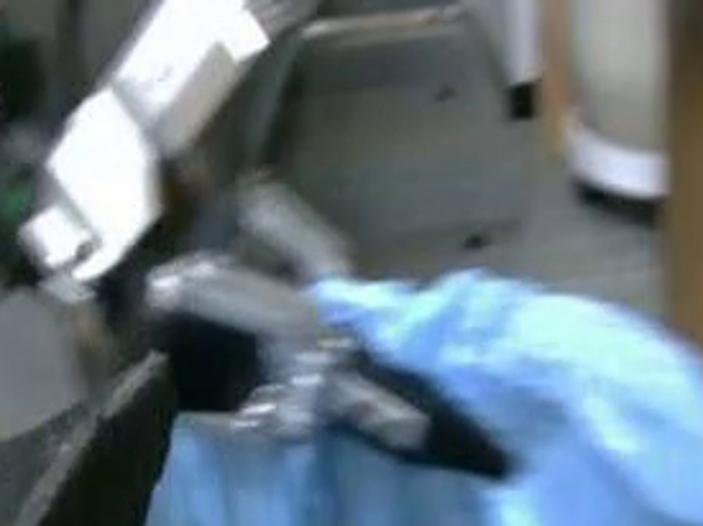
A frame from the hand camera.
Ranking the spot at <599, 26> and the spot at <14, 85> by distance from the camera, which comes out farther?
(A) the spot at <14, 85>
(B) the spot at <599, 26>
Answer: B
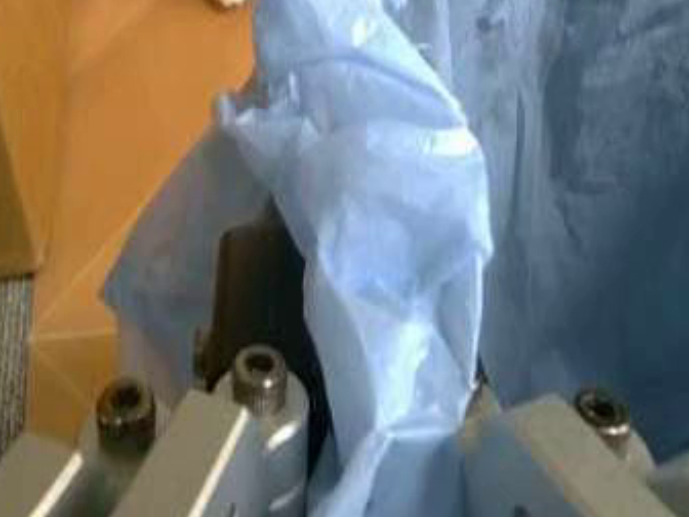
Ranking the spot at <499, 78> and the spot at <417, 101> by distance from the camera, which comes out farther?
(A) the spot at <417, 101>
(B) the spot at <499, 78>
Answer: B
